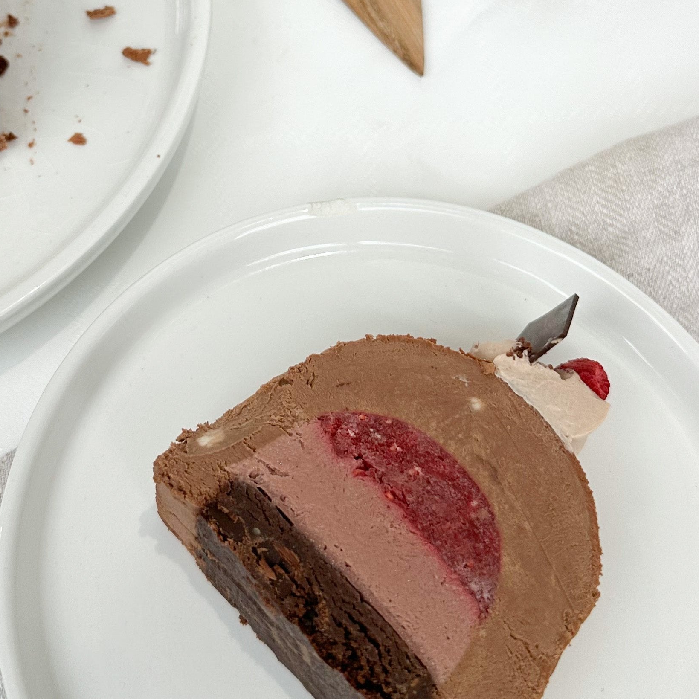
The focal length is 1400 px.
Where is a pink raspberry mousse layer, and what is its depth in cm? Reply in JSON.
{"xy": [391, 525], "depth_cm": 26.1}
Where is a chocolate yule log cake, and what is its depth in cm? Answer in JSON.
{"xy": [405, 536], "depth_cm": 26.0}
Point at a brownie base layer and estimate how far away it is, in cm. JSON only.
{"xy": [319, 622], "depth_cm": 26.3}
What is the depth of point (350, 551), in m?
0.263
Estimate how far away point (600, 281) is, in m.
0.297
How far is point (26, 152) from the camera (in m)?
0.332
